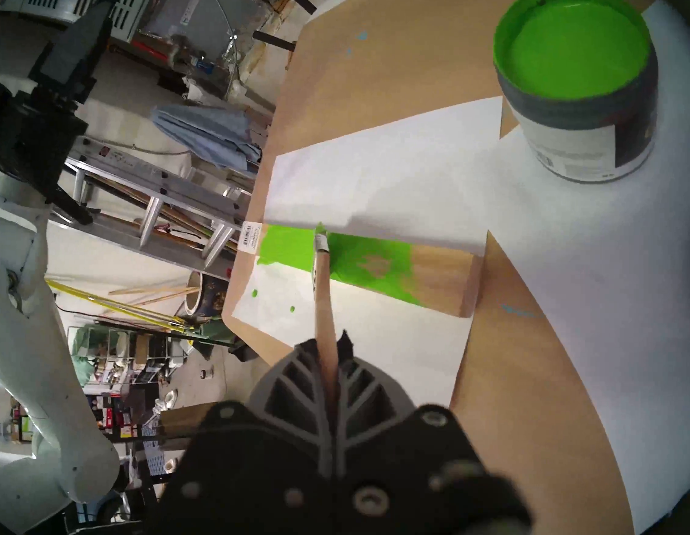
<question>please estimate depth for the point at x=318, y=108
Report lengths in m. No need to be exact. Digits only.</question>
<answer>0.33</answer>
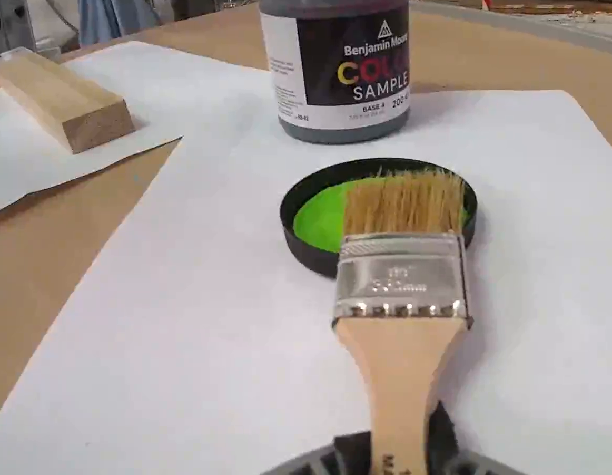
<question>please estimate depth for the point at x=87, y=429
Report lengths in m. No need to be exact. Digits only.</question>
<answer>0.14</answer>
